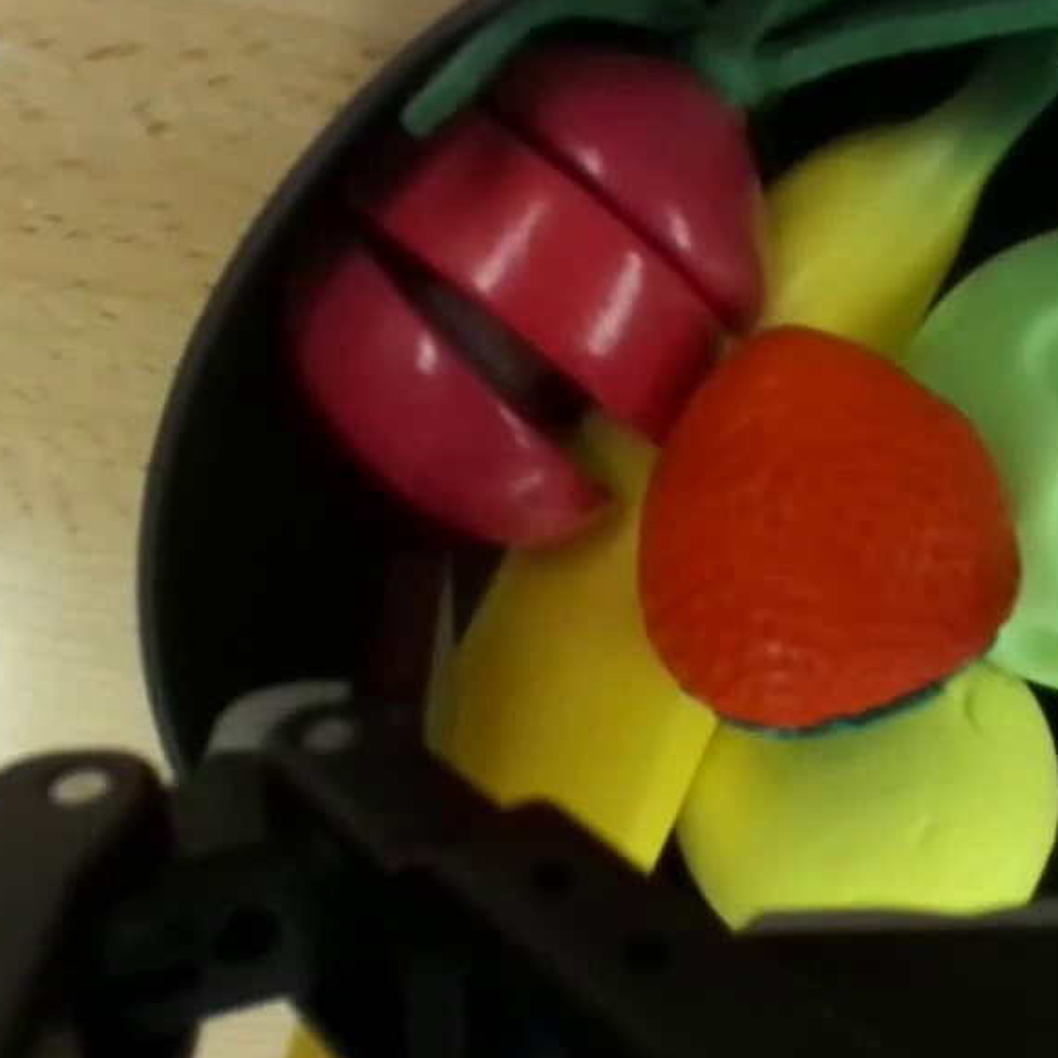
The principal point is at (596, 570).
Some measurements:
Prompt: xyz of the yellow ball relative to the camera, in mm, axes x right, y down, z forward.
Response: [39, 32, 177]

